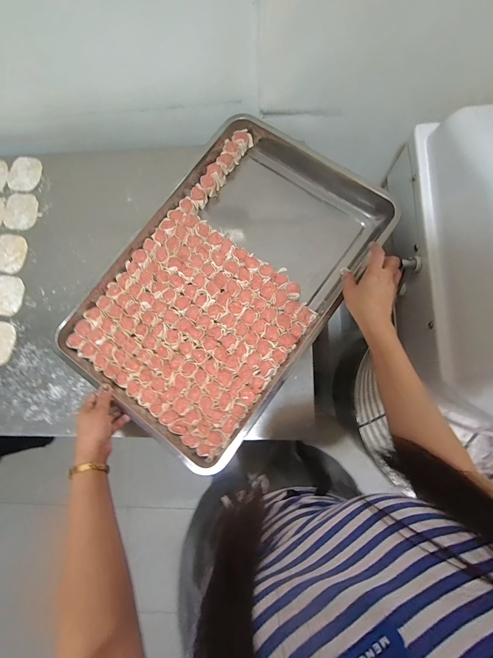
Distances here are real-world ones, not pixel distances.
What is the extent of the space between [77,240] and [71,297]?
4.82 inches

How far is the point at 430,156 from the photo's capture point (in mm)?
493

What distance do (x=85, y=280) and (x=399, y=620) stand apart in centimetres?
65.1

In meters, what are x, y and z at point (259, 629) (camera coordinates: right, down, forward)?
(0.008, 0.180, 0.171)

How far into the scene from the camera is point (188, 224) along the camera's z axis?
1.829ft

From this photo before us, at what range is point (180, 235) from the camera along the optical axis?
0.556 metres

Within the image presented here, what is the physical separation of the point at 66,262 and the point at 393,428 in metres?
0.666

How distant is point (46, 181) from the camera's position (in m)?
0.630

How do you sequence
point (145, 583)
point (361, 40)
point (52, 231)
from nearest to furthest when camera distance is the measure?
point (361, 40)
point (52, 231)
point (145, 583)

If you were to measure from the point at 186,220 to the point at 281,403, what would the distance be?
39.7 centimetres

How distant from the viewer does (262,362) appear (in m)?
0.501

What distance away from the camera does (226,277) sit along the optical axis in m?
0.537

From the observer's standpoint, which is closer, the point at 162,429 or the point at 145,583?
the point at 162,429

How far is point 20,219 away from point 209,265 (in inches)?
17.03

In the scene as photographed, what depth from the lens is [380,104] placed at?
1.934 feet

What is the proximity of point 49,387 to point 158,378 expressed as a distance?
0.747 feet

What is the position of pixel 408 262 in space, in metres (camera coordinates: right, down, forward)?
(0.281, -0.114, 0.493)

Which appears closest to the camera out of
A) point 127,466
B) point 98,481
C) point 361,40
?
point 98,481

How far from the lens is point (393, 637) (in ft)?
0.498

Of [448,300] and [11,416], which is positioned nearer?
[448,300]

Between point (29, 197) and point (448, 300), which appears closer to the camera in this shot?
point (448, 300)

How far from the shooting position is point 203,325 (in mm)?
524

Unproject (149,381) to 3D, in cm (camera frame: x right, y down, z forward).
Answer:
(-17.4, 9.4, 51.1)
